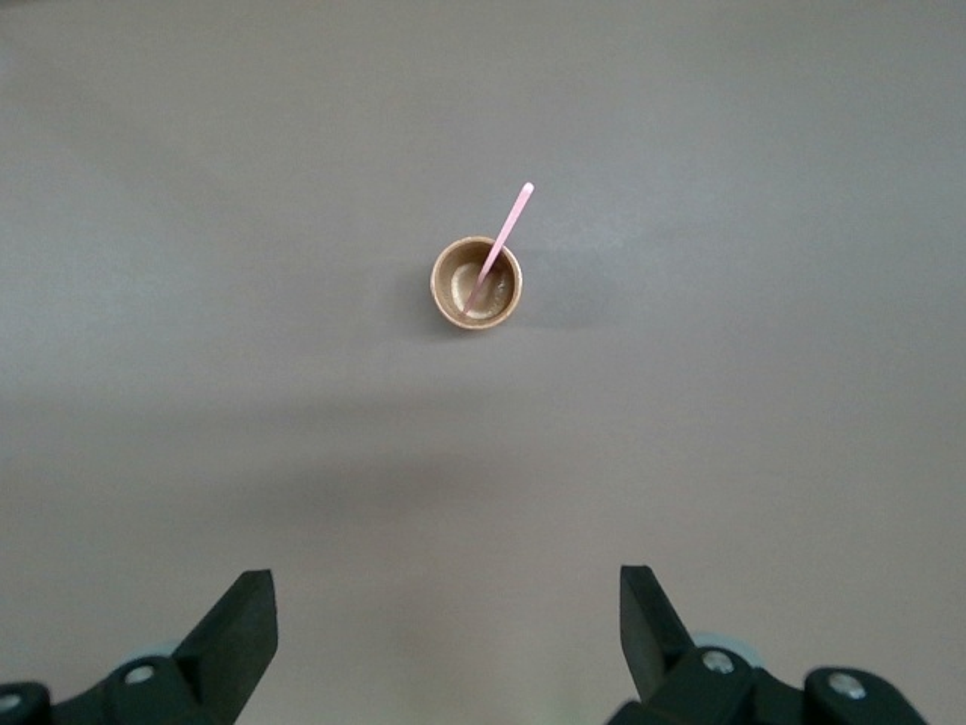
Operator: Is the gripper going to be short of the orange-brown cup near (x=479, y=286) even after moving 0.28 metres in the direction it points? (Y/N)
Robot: Y
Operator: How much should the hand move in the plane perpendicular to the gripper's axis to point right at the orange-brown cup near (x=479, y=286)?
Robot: Correction is 0.007 metres to the right and 0.089 metres up.
